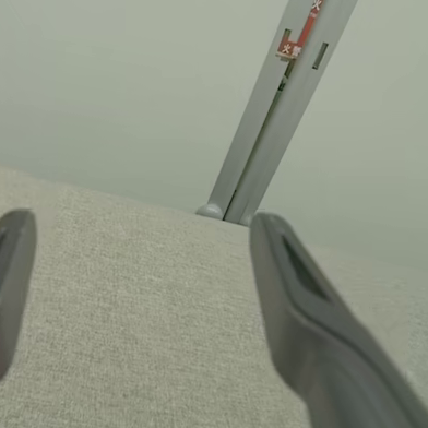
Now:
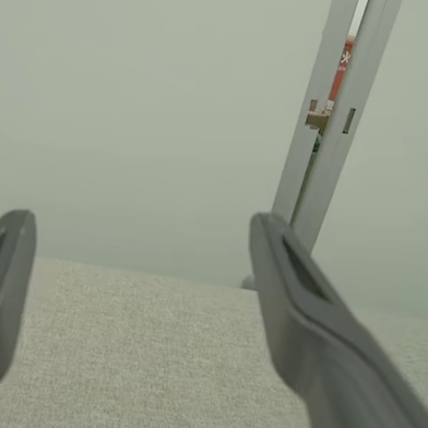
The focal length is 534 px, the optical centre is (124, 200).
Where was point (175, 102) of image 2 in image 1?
[144, 17]
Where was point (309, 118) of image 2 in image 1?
[278, 55]
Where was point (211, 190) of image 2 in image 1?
[173, 116]
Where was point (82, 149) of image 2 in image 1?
[41, 59]
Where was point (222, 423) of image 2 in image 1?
[170, 340]
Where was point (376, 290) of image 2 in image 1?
[324, 232]
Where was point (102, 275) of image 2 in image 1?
[53, 187]
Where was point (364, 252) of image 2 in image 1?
[317, 193]
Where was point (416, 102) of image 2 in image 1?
[389, 43]
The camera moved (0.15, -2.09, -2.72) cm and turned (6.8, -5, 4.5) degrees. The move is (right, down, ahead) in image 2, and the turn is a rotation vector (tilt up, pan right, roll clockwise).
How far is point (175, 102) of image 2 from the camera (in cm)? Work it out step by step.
In image 1: (144, 17)
Lens distortion: small
Without the rotation = (144, 17) rotated by (-6.8, 5, -4.5) degrees = (178, 82)
Parallax in y = 82 - 102 = -20 px
Pixels from centre = 82 - 200 = -118 px
Depth = (focal length * move down - pixels from centre * move ahead) / parallax = (534 * (-2.09) - (-118) * (-2.72)) / (-20) = (-1116.06 - 320.96) / (-20) = -1437.02 / (-20) = 71.9 cm
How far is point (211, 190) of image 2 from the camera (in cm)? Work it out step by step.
In image 1: (173, 116)
Lens distortion: small
Without the rotation = (173, 116) rotated by (-6.8, 5, -4.5) degrees = (215, 174)
Parallax in y = 174 - 190 = -16 px
Pixels from centre = 174 - 200 = -26 px
Depth = (focal length * move down - pixels from centre * move ahead) / parallax = (534 * (-2.09) - (-26) * (-2.72)) / (-16) = (-1116.06 - 70.72) / (-16) = -1186.78 / (-16) = 74.2 cm
